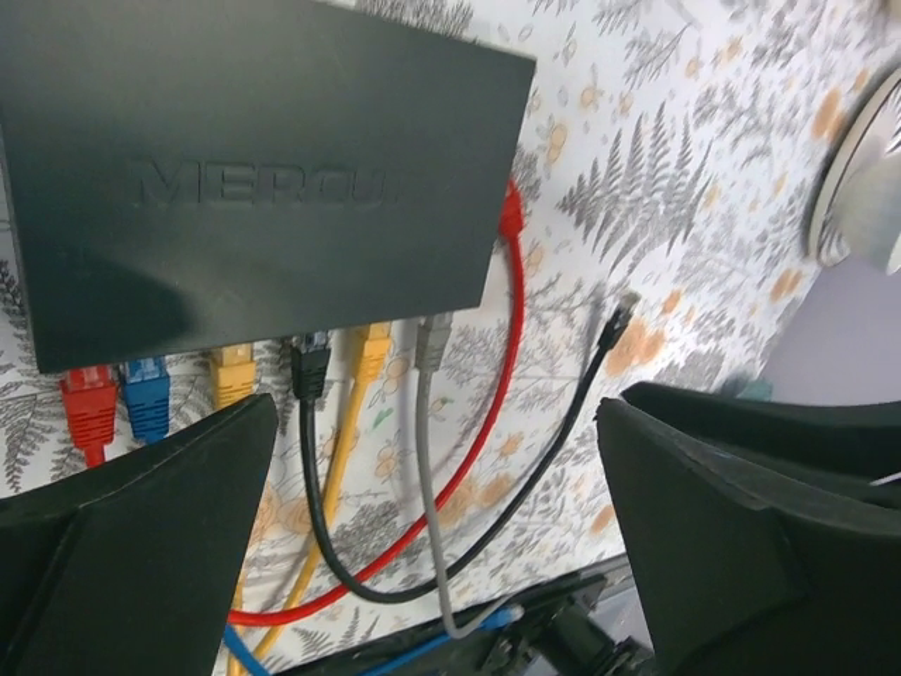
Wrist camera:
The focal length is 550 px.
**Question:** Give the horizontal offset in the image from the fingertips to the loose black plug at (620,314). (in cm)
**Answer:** right by 11.2 cm

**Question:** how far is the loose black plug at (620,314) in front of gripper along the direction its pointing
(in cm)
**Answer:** 15.0 cm

